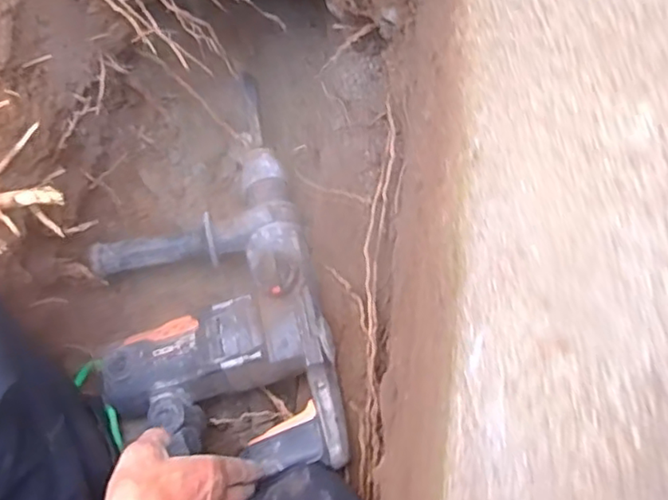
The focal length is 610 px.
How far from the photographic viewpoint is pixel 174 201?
0.752 m

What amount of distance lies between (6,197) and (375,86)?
1.319 ft

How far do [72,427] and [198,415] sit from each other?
121 mm

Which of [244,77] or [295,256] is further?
[244,77]

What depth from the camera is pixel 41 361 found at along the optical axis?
595 mm

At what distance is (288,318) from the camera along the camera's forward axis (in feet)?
2.030

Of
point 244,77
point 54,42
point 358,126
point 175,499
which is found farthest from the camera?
point 244,77

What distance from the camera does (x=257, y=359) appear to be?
1.938 feet

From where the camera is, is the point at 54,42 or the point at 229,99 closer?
the point at 54,42

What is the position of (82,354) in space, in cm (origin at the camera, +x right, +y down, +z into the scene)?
(-28.4, 11.8, 68.4)

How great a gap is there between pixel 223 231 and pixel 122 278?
146 millimetres

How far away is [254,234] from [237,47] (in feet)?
1.132

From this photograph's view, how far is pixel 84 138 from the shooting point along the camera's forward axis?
0.696 metres

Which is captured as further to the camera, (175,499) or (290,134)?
(290,134)

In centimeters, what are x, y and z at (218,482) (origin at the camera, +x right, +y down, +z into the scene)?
(-8.8, 17.9, 46.5)

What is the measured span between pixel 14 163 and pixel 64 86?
10.5cm

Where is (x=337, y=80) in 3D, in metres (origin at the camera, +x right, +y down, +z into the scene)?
(0.004, -0.207, 0.743)

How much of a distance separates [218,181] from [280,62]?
0.203m

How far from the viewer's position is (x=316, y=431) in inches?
22.61

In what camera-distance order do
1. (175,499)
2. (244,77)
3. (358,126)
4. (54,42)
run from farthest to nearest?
1. (244,77)
2. (358,126)
3. (54,42)
4. (175,499)

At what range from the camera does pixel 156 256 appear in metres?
0.666

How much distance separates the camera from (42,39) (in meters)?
0.562

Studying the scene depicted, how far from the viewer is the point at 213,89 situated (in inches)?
32.53
